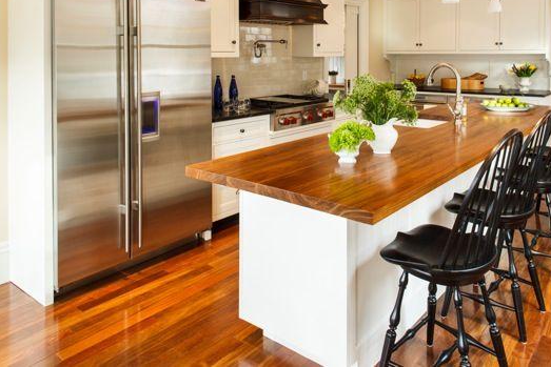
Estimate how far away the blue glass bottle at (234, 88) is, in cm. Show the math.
Opposite edges: (232, 74), (233, 102)
Physical span ≈ 24.8 cm
Span in the image = √((233 − 232)² + (102 − 74)²) = 28 px
Focal length ≈ 520 px
Depth = focal length × physical span ÷ span in the image = 520 × 24.8 ÷ 28 = 460.6 cm
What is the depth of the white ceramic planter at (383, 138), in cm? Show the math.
Opposite edges: (389, 119), (389, 153)
Physical span ≈ 16.3 cm
Span in the image = 153 − 119 = 34 px
Depth = focal length × physical span ÷ span in the image = 520 × 16.3 ÷ 34 = 249.3 cm
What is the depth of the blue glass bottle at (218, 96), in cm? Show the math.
Opposite edges: (218, 74), (218, 112)
Physical span ≈ 32.1 cm
Span in the image = 112 − 74 = 38 px
Depth = focal length × physical span ÷ span in the image = 520 × 32.1 ÷ 38 = 439.3 cm
